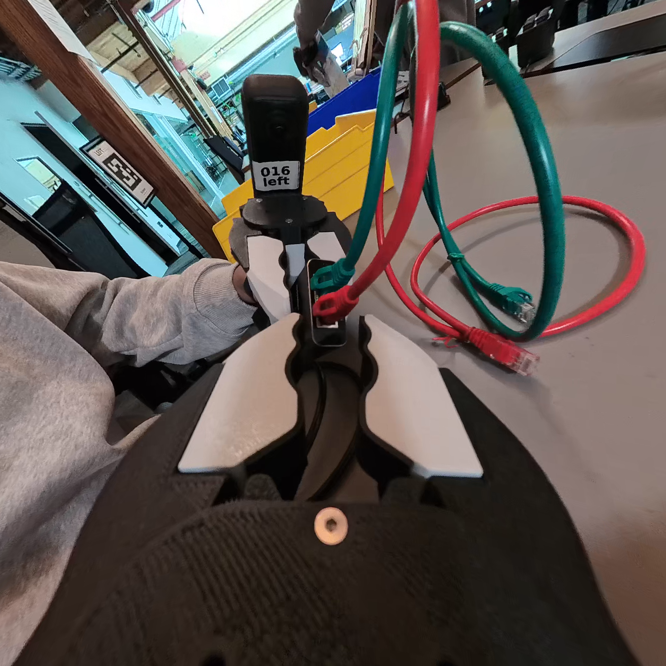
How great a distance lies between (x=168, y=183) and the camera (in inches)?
63.58

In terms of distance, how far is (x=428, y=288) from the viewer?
0.251 metres

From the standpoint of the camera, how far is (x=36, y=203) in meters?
3.200

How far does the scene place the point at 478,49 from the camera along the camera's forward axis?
3.43 inches

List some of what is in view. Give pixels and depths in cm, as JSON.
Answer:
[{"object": "blue bin", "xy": [346, 97], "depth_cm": 70.4}, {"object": "switch", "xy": [327, 333], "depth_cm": 15.3}, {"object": "green plug", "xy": [330, 275], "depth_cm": 14.6}, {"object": "red plug", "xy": [333, 301], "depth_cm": 14.0}, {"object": "person", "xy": [317, 54], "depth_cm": 103.5}]

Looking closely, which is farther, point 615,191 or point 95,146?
point 95,146

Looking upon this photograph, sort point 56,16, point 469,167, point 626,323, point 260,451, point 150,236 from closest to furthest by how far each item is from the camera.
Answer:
point 260,451
point 626,323
point 469,167
point 56,16
point 150,236

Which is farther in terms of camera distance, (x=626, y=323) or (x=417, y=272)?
(x=417, y=272)

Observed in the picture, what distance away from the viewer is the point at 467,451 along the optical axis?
0.068 m

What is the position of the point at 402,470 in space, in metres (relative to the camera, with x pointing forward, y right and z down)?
(0.067, 0.017, 0.033)

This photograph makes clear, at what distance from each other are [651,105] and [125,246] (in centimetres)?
536.6

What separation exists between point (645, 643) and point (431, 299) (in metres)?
0.199

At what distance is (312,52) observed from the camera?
104.1 cm

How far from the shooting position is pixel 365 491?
0.537ft

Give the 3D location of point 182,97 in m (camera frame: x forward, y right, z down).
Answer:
(4.699, -2.523, -3.958)

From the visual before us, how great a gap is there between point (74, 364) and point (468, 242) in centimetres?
43.2

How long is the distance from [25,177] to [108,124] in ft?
10.518

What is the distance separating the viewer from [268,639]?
1.52 inches
